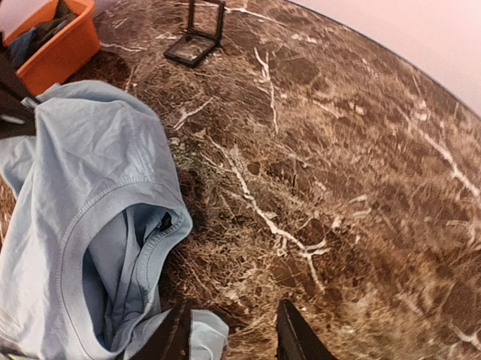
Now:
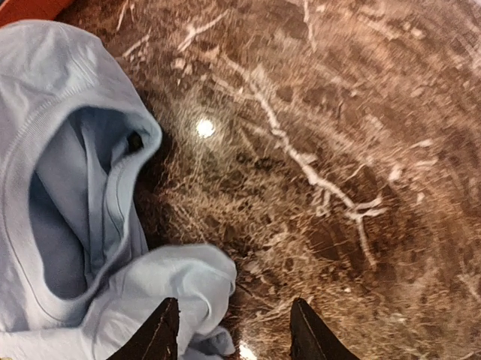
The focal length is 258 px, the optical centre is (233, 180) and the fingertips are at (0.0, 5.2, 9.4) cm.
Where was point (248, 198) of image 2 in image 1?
[227, 244]
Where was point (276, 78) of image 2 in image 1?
[248, 155]
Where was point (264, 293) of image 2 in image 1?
[240, 313]
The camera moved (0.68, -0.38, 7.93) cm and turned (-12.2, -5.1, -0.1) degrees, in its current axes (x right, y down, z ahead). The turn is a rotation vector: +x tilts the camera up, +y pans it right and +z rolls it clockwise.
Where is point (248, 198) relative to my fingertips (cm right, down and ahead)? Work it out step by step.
Same point in image 1: (227, 244)
Lens distortion: too large to triangulate
Depth by eye ≈ 20.2 cm
Right of the camera = (x - centre x) · depth / focal length = (248 - 233) · 20.2 / 258 = 1.2 cm
Down from the camera = (y - centre y) · depth / focal length = (198 - 180) · 20.2 / 258 = 1.4 cm
From the fingertips = (right, down, depth) - fingertips = (1.2, 1.4, 20.2) - (0.0, 5.2, 9.4) = (1.2, -3.8, 10.8) cm
Would the fingertips close on that exact spot? no
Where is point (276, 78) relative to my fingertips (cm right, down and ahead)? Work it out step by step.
Same point in image 1: (248, 155)
Lens distortion: too large to triangulate
Depth by eye ≈ 21.4 cm
Right of the camera ≈ 3.8 cm
Down from the camera ≈ -9.1 cm
From the fingertips = (right, down, depth) - fingertips = (3.8, -9.1, 21.4) - (0.0, 5.2, 9.4) = (3.8, -14.3, 12.0) cm
Would the fingertips close on that exact spot? no
